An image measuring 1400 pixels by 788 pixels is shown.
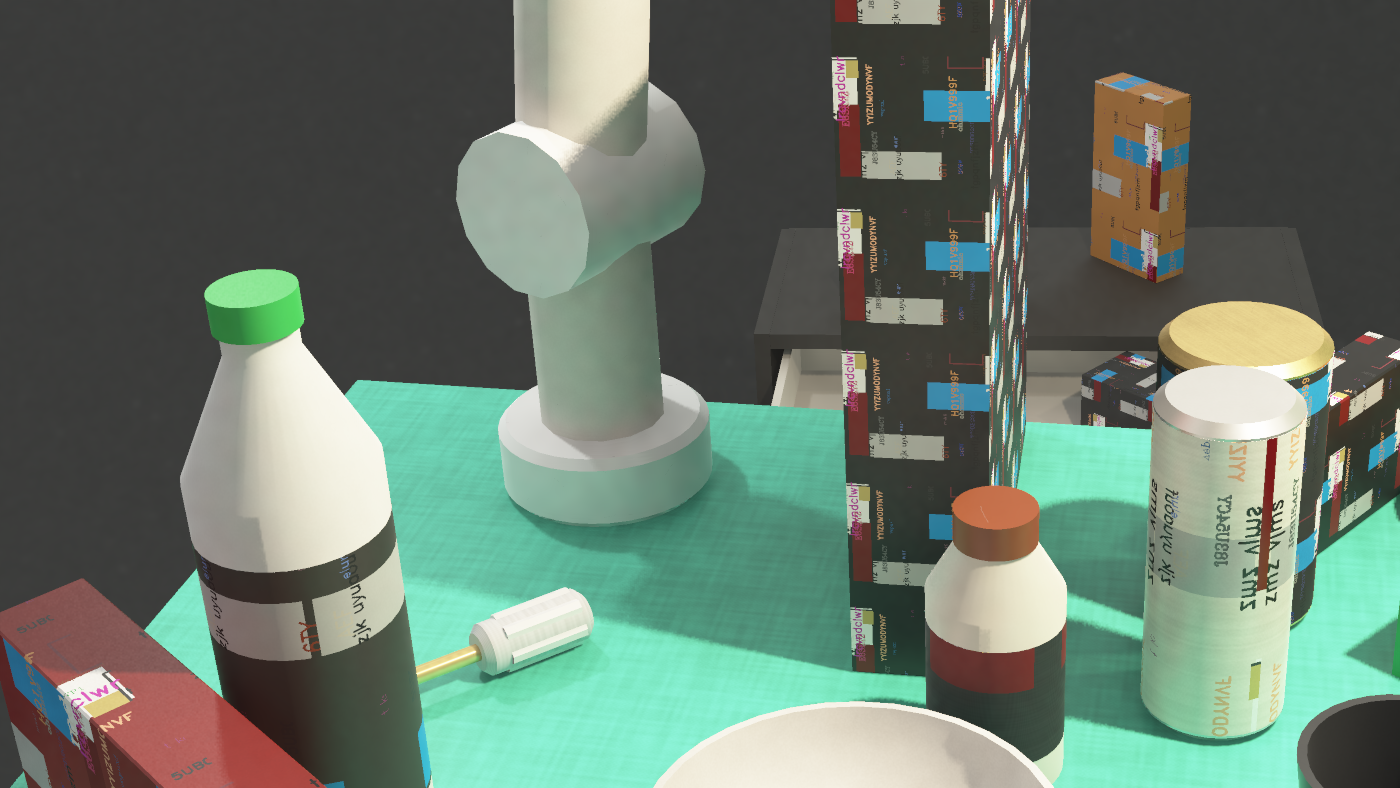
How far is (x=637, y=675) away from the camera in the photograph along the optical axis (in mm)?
840

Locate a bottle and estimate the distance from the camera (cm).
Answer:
(999, 626), 72.1 cm

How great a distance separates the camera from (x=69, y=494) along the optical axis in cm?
288.1

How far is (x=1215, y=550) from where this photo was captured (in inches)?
29.06

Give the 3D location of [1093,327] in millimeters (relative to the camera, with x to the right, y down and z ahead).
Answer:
(383, -65, 2037)

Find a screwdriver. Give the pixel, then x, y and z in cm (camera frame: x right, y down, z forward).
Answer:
(520, 636), at (-7.2, 9.7, 83.8)

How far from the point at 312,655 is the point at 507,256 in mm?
258

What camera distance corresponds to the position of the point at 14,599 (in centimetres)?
264.5

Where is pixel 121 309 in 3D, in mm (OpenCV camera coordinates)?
(-948, -139, 3429)

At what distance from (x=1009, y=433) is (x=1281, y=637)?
162 mm

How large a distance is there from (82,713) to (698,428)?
347 mm

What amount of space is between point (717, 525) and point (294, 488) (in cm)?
30.2

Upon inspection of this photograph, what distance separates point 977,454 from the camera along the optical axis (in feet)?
2.54

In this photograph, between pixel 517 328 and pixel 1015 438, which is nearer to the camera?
pixel 1015 438

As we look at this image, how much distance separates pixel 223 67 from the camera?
455.0 cm

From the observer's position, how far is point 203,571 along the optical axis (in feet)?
2.29

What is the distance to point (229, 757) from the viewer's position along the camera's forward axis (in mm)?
660

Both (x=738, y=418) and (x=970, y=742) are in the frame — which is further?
(x=738, y=418)

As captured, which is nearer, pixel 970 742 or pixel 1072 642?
pixel 970 742
